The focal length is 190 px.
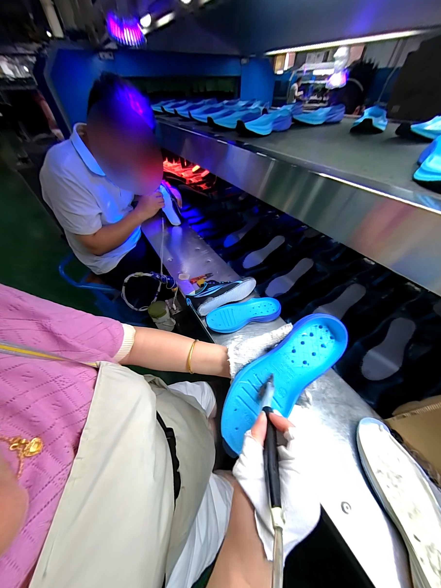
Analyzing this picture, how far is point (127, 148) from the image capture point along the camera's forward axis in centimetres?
78.7

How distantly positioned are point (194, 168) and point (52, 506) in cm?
207.5

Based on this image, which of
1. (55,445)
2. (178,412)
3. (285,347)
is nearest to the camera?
(55,445)

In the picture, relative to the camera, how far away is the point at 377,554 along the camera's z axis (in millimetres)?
320

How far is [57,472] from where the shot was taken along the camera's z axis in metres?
0.152

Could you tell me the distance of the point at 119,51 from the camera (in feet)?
3.169

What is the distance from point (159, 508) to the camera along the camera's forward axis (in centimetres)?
19.8

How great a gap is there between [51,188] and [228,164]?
0.661 m

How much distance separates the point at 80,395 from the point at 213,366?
19.7cm

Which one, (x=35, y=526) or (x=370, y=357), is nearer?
(x=35, y=526)

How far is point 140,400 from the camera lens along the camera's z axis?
243mm

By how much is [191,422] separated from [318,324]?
1.071 feet

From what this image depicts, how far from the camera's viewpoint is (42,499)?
0.137 m

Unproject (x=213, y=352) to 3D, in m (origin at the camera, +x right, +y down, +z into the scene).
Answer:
(-0.012, 0.107, 0.341)

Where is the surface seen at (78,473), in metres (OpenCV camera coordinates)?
(-0.122, 0.154, 0.160)

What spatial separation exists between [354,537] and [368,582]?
4.5 centimetres

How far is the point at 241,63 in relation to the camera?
4.388 ft

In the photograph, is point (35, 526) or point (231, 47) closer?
point (35, 526)

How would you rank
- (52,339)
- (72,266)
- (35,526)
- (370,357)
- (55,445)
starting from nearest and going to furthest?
(35,526)
(55,445)
(52,339)
(370,357)
(72,266)

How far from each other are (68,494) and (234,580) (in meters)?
0.157

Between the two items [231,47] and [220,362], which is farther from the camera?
[231,47]

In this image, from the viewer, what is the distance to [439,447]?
35.4 cm

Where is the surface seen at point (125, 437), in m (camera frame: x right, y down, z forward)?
(-0.105, 0.158, 0.205)
